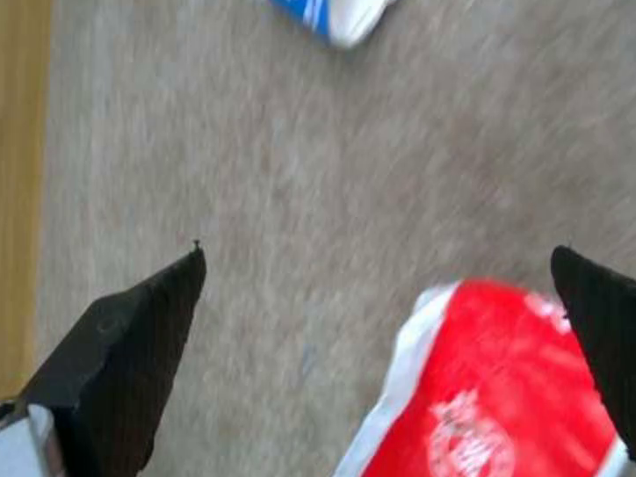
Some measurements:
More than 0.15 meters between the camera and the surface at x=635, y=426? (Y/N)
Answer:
N
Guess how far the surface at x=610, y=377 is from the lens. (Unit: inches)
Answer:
3.7 inches, roughly.
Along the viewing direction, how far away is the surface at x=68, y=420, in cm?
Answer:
I'd estimate 7.2 centimeters.
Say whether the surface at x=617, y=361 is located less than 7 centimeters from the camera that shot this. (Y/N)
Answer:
N
